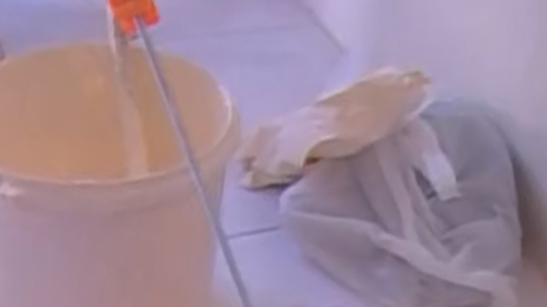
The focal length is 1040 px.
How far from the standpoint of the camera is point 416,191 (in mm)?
871

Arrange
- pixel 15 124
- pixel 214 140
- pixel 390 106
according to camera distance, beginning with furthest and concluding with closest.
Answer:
pixel 15 124
pixel 390 106
pixel 214 140

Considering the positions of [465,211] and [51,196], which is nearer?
[51,196]

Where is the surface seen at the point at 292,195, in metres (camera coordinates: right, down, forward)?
(0.017, 0.037, 0.931)

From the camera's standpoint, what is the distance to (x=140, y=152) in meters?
0.824

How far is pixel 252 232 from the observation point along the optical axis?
0.960 metres

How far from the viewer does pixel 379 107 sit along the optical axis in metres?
0.843

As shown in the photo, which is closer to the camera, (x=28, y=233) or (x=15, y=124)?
(x=28, y=233)

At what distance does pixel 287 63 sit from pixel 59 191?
54.2 centimetres

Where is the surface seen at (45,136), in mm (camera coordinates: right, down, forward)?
(-197, -15, 922)

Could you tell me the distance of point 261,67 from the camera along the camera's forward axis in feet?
4.028

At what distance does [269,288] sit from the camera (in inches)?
36.09

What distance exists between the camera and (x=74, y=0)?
117.1 cm

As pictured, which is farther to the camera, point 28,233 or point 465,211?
point 465,211

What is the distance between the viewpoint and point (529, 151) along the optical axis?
3.030 feet

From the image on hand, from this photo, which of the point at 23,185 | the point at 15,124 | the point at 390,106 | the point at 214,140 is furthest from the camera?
the point at 15,124

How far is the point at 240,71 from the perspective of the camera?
1286 millimetres

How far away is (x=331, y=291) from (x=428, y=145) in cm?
15.3

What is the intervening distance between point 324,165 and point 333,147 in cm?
2.5

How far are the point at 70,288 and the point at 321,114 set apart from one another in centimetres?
25.2

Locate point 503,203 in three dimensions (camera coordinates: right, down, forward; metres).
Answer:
(0.204, 0.044, 0.917)

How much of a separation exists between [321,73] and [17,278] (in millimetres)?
537

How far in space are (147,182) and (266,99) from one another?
1.891ft
